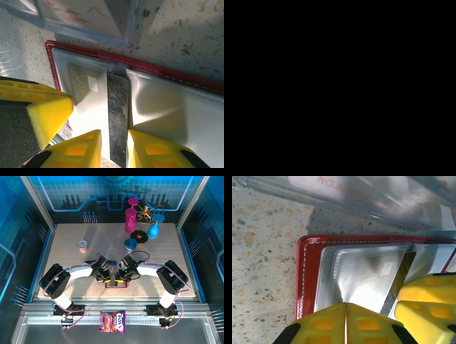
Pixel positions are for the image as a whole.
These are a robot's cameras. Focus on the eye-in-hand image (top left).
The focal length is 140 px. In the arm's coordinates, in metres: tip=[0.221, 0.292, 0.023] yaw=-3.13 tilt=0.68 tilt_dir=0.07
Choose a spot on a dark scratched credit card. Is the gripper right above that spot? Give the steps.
Dark scratched credit card: at (117, 105)
Going straight down, the gripper lands at: (118, 131)
Offset right in the image ~ -0.001 m
Offset up in the image ~ 0.023 m
Image right, in the arm's axes = (cos(yaw), sin(yaw)) = (cos(-3.13), sin(-3.13)) = (-1.000, -0.012)
Image up, in the arm's axes = (-sin(yaw), cos(yaw)) = (0.012, -1.000)
Move = offset right * image right + offset up * image up = -0.001 * (-1.000, -0.012) + 0.023 * (0.012, -1.000) = (0.001, -0.023) m
New position = tip + move = (0.221, 0.292) + (0.001, -0.023) = (0.222, 0.269) m
Length of the move = sqrt(0.001**2 + (-0.023)**2) = 0.023 m
Lined up (within 0.02 m)? 0.023 >= 0.02, so no
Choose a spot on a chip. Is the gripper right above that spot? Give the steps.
Chip: at (93, 84)
Going straight down, the gripper lands at: (118, 131)
Offset right in the image ~ -0.022 m
Offset up in the image ~ 0.031 m
Image right, in the arm's axes = (cos(yaw), sin(yaw)) = (cos(-3.13), sin(-3.13)) = (-1.000, -0.012)
Image up, in the arm's axes = (-sin(yaw), cos(yaw)) = (0.012, -1.000)
Move = offset right * image right + offset up * image up = -0.022 * (-1.000, -0.012) + 0.031 * (0.012, -1.000) = (0.022, -0.031) m
New position = tip + move = (0.221, 0.292) + (0.022, -0.031) = (0.243, 0.261) m
Length of the move = sqrt(0.022**2 + (-0.031)**2) = 0.038 m
Lined up (within 0.02 m)? 0.038 >= 0.02, so no
